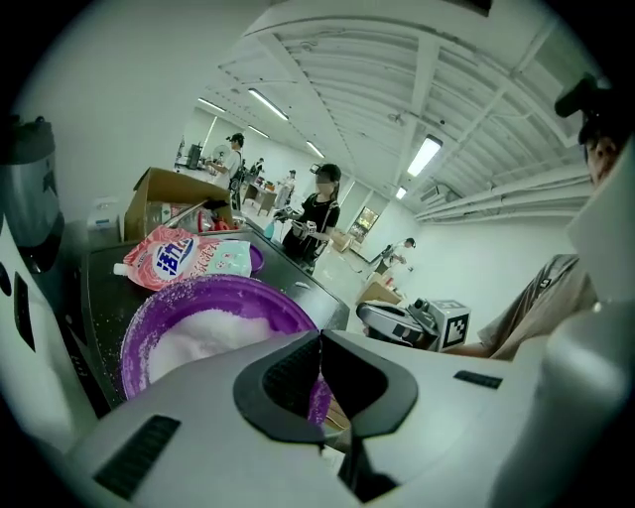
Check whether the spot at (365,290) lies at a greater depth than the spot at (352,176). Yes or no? no
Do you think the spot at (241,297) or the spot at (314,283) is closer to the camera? spot at (241,297)
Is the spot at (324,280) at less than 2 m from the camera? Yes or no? no
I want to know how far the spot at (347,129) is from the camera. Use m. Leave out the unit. 2.56
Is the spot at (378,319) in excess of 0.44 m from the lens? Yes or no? no
